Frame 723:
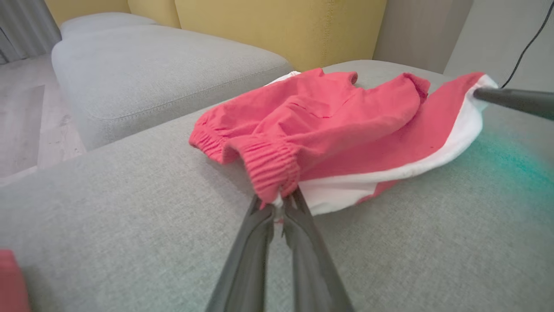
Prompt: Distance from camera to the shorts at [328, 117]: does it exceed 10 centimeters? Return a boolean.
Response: true

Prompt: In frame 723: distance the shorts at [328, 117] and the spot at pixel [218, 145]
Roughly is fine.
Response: Around 13 centimeters.

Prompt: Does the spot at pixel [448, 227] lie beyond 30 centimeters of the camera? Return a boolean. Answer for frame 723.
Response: false

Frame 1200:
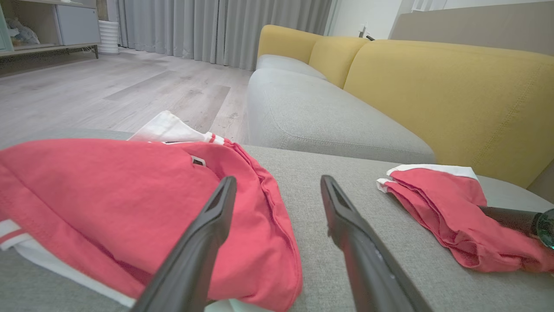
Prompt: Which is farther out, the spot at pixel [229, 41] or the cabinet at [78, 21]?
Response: The spot at pixel [229, 41], by depth.

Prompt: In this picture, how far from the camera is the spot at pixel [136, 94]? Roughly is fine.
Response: It's about 149 centimeters away.

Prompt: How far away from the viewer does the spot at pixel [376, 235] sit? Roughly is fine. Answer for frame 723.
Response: I'd estimate 14 centimeters.

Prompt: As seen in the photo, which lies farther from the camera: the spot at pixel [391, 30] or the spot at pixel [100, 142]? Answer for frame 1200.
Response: The spot at pixel [391, 30] is the more distant one.

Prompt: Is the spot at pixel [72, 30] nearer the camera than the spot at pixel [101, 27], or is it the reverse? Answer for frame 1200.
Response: The spot at pixel [72, 30] is closest.

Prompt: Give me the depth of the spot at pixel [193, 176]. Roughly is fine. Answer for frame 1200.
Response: 16 centimeters or so.

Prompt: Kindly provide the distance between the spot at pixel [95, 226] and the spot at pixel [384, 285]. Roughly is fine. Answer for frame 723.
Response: It's about 20 centimeters.

